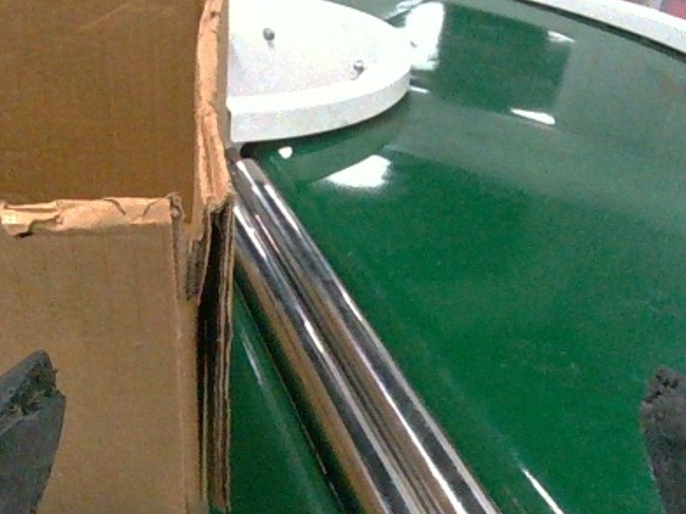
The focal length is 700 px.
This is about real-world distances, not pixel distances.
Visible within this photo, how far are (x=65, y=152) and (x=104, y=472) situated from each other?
1.012 ft

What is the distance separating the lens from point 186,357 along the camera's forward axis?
214 mm

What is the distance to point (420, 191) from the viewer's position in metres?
0.671

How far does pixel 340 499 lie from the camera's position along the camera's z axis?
37.2cm

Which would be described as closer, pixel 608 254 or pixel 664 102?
pixel 608 254

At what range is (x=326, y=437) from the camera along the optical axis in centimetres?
39.8

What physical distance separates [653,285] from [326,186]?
28.6 cm

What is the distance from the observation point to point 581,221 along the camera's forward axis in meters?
0.661

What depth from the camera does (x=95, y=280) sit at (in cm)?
18.7

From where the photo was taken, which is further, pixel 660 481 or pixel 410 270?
pixel 410 270

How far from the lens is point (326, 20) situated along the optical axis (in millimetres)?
1035

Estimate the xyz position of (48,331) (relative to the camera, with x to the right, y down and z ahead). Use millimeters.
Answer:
(-83, 21, 194)

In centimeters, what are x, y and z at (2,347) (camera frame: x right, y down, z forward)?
(-9.8, 2.6, 19.6)

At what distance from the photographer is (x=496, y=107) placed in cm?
87.9

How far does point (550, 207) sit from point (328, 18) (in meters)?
0.520

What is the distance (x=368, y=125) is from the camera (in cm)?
79.1

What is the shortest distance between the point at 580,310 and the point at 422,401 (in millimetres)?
175

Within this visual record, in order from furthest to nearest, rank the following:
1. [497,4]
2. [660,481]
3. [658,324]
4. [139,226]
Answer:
[497,4] > [658,324] > [139,226] > [660,481]

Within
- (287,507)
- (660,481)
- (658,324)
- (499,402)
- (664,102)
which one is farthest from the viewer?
(664,102)

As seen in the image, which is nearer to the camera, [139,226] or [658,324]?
[139,226]

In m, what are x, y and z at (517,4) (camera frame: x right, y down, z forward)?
(0.333, -0.489, 1.363)

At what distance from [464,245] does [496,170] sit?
0.555 feet

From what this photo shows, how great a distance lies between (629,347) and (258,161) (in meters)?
0.366
